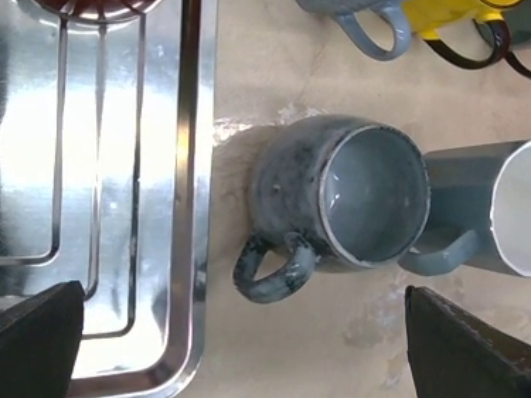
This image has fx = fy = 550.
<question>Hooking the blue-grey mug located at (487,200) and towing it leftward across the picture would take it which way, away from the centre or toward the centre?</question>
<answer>toward the centre</answer>
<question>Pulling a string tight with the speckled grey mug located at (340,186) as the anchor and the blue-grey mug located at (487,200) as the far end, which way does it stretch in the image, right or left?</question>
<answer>right</answer>
